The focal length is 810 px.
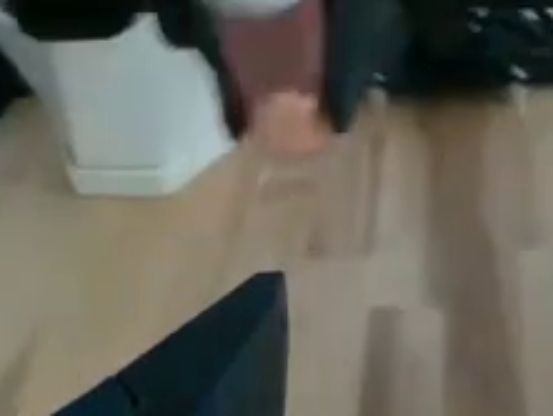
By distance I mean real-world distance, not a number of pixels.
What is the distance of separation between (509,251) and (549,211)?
46 millimetres

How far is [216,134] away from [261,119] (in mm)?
401

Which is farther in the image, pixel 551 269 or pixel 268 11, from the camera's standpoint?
pixel 551 269

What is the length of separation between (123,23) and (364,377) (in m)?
0.249

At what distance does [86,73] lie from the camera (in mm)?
503

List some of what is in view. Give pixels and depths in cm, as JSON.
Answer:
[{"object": "pink bottle", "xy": [271, 28], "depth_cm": 17.1}]

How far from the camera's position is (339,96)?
0.618 feet

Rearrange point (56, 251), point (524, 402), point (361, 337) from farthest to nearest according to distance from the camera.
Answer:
1. point (56, 251)
2. point (361, 337)
3. point (524, 402)

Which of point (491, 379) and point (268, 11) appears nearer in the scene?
point (268, 11)

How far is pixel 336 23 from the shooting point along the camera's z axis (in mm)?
188

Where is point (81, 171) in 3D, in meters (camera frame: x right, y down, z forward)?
(-0.132, -0.026, 0.575)

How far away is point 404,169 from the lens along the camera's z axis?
22.12 inches

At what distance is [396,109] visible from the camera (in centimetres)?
61.6

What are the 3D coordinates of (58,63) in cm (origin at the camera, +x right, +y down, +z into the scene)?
(-12.7, -8.6, 49.5)

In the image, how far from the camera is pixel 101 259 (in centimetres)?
54.0

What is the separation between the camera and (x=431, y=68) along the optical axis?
24.30 inches

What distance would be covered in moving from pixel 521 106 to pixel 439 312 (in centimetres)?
21.1

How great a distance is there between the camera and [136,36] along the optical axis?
49.0 centimetres
